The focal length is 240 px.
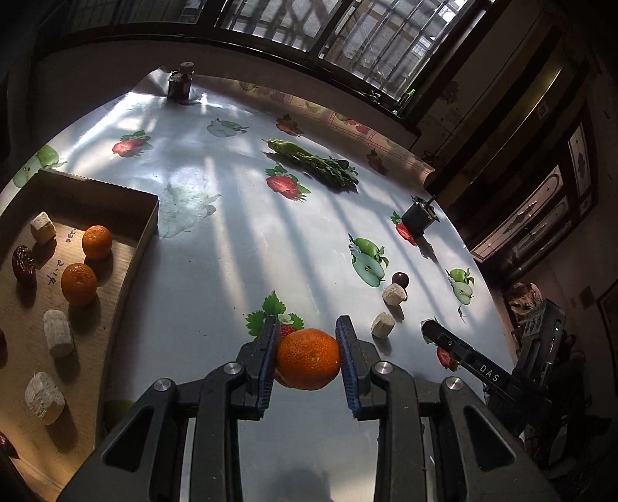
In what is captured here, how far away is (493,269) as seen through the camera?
263.3cm

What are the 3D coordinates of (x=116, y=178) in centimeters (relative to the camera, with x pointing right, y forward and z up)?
(-24.8, 21.9, 10.6)

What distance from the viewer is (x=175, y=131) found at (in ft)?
1.067

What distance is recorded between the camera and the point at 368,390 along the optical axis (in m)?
0.069

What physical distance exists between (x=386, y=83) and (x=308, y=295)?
4.587 ft

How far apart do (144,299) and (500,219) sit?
111.96 inches

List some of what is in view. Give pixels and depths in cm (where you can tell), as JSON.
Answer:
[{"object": "cardboard box", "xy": [134, 255], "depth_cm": 15.3}, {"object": "small dark jar", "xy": [180, 83], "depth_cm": 37.0}, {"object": "table", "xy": [240, 248], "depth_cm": 25.1}, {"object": "dark date", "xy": [23, 265]}]

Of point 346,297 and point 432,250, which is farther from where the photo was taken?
point 432,250

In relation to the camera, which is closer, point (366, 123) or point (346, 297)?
point (346, 297)

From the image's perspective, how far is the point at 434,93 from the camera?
3.181ft

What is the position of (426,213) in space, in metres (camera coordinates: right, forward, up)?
(0.239, 0.432, 0.095)

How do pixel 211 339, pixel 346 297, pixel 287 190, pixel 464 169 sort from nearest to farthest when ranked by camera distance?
pixel 211 339 → pixel 346 297 → pixel 287 190 → pixel 464 169

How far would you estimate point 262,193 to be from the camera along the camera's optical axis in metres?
0.321

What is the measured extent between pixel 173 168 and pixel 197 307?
0.209m

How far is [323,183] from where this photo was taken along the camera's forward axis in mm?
416

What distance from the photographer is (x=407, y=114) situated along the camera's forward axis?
110.2 centimetres

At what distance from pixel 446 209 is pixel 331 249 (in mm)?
1260

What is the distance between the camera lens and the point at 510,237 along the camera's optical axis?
2132mm
